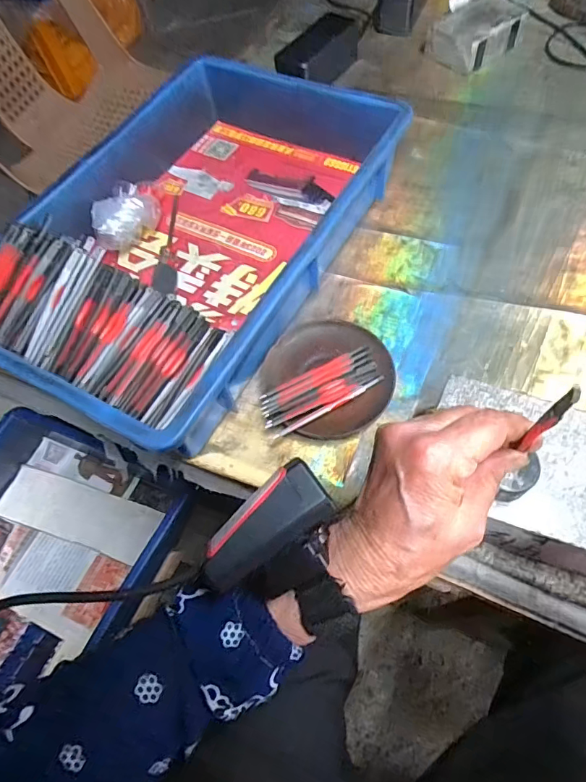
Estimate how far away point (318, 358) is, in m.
0.393
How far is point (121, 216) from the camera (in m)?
0.458
